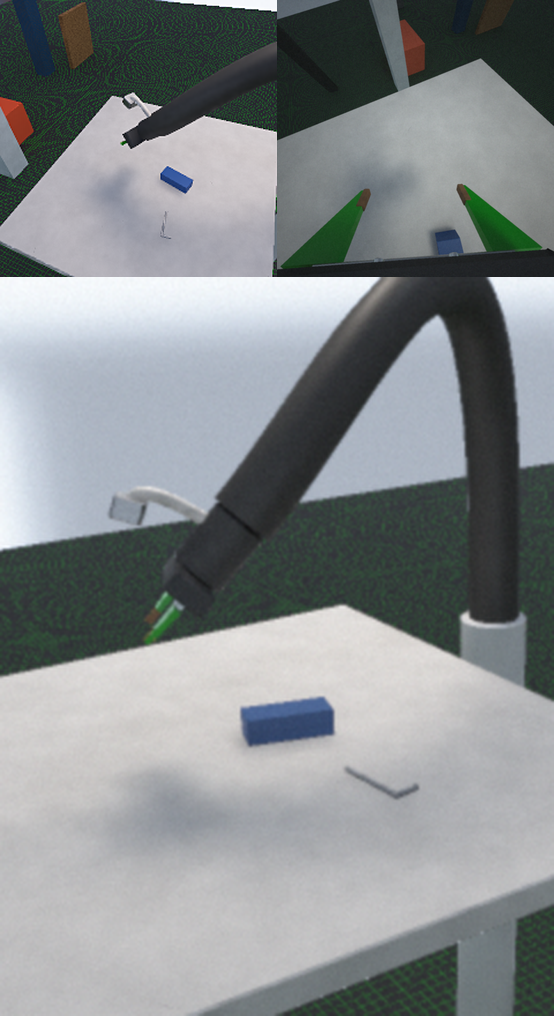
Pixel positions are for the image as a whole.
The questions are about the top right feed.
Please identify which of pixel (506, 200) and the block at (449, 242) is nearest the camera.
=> block at (449, 242)
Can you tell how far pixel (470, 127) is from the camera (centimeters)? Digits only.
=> 28.0
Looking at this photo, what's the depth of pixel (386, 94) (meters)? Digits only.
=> 1.353
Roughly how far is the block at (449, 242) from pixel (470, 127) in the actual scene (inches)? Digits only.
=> 9.9
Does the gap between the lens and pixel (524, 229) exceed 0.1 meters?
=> yes
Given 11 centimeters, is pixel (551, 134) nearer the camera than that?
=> no
